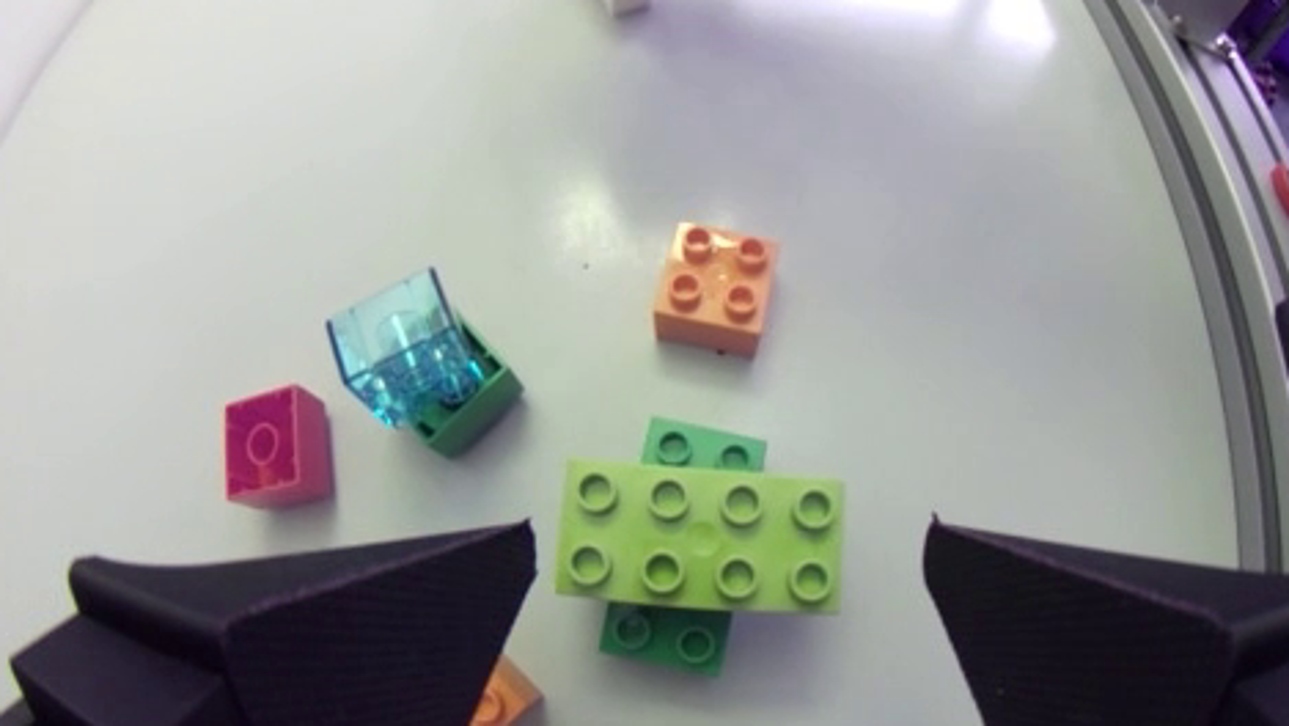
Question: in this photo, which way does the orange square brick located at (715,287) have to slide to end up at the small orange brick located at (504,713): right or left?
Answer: left

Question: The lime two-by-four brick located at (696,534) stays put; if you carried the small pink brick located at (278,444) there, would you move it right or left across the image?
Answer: right

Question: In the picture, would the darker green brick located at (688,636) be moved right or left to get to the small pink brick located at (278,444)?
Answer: left

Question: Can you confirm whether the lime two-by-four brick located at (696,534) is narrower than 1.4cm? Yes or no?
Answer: No.

